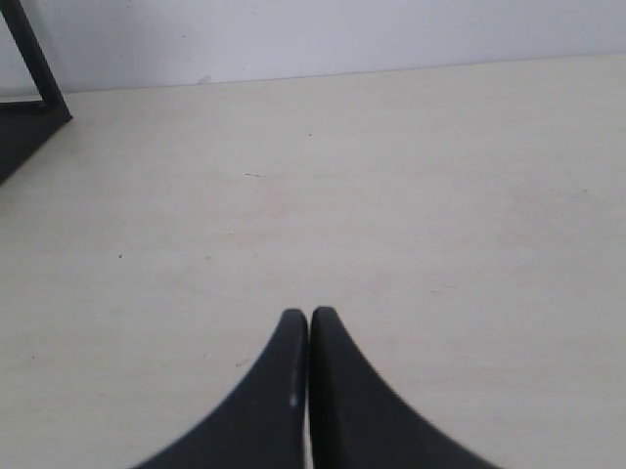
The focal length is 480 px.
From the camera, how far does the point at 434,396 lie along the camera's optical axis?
278mm

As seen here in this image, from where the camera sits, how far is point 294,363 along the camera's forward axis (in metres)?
0.088

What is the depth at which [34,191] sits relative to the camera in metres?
0.505

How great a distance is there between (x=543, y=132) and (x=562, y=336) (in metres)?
0.259

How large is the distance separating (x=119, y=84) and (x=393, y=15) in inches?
15.47

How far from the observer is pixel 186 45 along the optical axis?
2.135ft

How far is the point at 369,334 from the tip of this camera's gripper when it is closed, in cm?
20.6

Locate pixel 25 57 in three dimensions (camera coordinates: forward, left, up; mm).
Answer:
(581, 341, 188)

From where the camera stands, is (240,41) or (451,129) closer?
(451,129)

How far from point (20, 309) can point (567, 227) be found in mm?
426

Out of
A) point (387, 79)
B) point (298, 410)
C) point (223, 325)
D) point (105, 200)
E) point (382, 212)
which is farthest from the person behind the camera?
point (387, 79)

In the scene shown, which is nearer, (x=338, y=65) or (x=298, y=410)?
(x=298, y=410)

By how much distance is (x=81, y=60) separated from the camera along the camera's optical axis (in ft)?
2.219

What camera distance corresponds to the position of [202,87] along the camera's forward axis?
0.684 meters

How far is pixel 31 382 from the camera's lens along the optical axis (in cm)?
31.7

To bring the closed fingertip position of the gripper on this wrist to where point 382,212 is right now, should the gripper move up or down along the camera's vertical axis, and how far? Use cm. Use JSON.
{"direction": "up", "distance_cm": 3.3}

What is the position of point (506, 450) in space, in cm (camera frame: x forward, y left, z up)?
(25.0, -10.0, -12.2)

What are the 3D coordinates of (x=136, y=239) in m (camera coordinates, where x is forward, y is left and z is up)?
(0.424, 0.153, -0.022)

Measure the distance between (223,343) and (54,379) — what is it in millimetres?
111

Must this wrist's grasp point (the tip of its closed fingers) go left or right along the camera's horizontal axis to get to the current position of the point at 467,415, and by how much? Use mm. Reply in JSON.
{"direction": "right", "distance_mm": 86}

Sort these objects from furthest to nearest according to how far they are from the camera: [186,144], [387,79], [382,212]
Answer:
[387,79] > [186,144] > [382,212]

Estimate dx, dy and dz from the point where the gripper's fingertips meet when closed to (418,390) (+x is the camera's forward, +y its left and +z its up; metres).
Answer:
(0.162, -0.063, -0.071)

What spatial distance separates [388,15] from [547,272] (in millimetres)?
399

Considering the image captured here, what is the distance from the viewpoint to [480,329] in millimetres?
310

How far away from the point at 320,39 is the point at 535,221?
0.379 meters

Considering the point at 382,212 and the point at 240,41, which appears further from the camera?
the point at 240,41

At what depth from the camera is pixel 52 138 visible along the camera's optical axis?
1.985 ft
